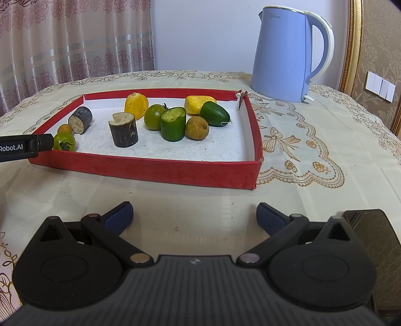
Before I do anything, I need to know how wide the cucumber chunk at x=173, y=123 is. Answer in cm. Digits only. 3.0
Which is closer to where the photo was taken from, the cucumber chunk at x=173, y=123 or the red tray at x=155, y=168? red tray
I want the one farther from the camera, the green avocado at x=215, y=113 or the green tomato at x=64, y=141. green avocado
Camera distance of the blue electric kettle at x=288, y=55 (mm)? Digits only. 325
